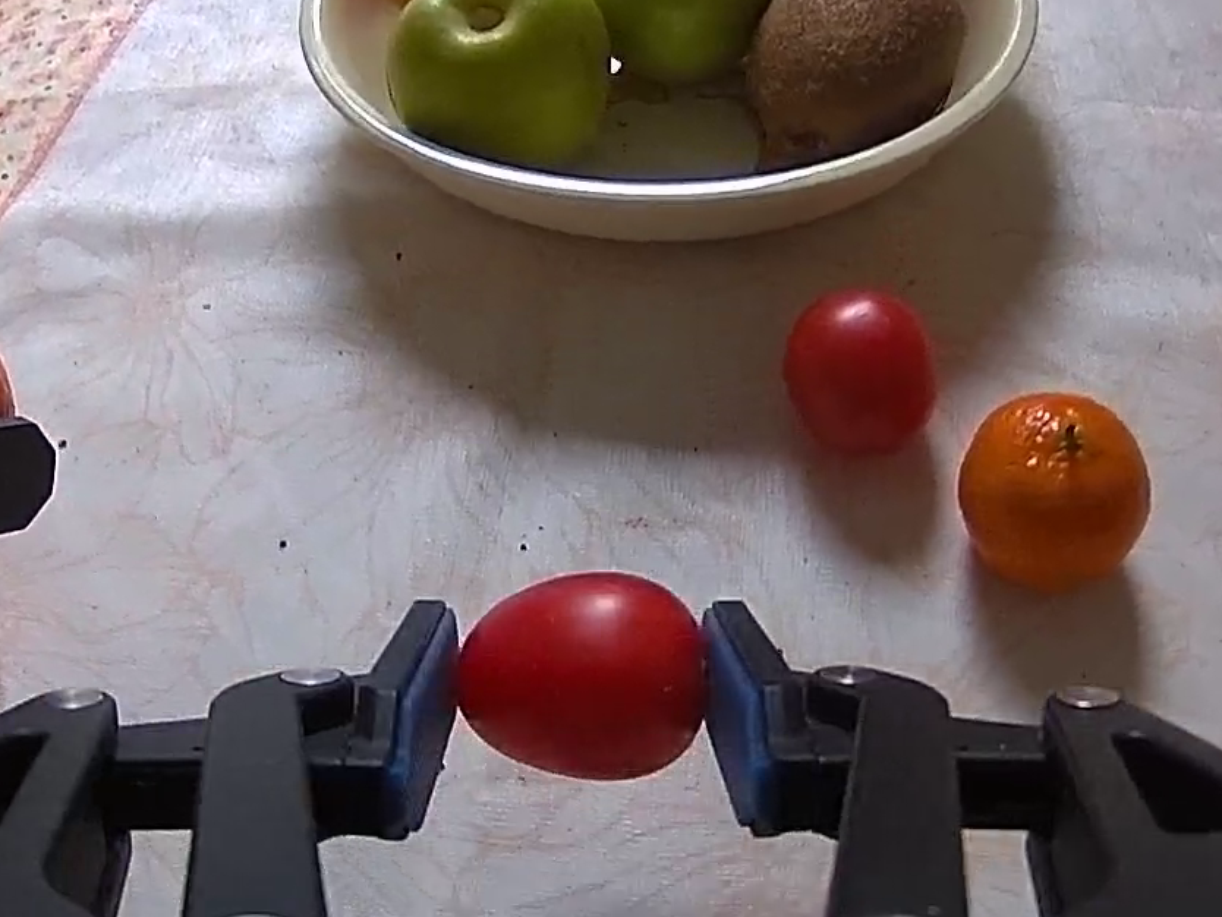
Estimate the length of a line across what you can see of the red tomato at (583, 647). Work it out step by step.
Actual span ≈ 2.6 cm
Endpoints: (583, 573), (583, 780)
Span in the image = 780 − 573 = 207 px
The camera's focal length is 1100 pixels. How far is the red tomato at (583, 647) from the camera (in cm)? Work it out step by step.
Distance from the camera = focal length × actual span ÷ span in the image = 1100 × 2.6 ÷ 207 = 13.8 cm
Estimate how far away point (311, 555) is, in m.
0.218
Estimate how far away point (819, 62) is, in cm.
24.1
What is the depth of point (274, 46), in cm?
33.4
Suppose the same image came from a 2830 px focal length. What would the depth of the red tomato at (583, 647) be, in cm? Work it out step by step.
Distance from the camera = focal length × actual span ÷ span in the image = 2830 × 2.6 ÷ 207 = 35.5 cm
